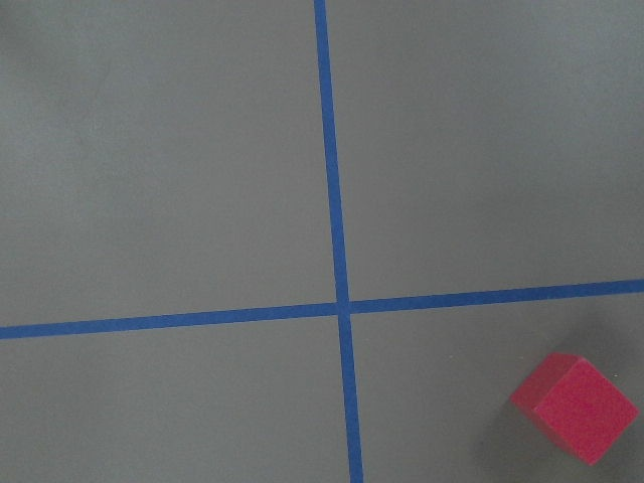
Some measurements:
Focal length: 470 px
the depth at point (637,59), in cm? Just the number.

38.3

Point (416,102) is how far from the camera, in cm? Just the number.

39.5

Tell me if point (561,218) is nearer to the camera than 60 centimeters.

Yes.

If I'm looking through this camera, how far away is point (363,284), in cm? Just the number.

37.6

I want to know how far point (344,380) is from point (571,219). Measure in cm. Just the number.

21.9

